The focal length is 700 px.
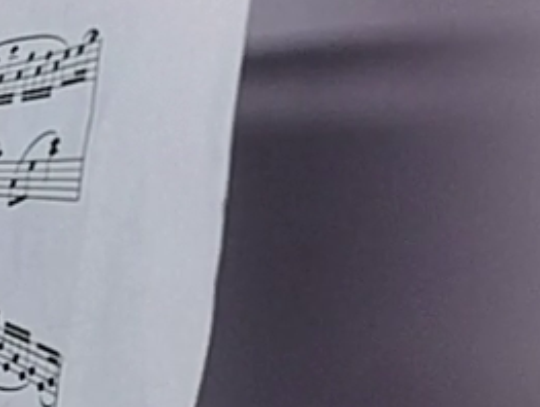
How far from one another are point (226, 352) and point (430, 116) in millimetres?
256

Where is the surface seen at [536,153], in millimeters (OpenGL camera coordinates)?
(186, 36, -463)

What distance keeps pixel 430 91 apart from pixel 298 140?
0.11m

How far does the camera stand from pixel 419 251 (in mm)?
503

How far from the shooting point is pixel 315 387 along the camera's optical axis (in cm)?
54.8

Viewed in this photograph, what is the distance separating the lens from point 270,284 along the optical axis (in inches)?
22.04

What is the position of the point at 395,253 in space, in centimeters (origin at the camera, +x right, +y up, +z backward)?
(9.3, -3.7, -51.2)

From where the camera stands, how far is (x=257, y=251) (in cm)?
56.2

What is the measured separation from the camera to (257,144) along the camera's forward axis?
55.4cm

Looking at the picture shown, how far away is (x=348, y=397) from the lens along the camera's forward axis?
0.54 meters

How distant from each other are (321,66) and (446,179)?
12.7 cm

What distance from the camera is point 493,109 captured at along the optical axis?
1.554 ft

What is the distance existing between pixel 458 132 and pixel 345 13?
122mm

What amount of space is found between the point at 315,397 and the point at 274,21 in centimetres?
30.0

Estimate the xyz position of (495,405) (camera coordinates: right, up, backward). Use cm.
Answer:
(16.9, -14.7, -48.7)

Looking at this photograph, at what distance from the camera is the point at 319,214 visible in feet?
1.76

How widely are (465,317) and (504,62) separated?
183 mm

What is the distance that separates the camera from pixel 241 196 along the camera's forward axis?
563mm
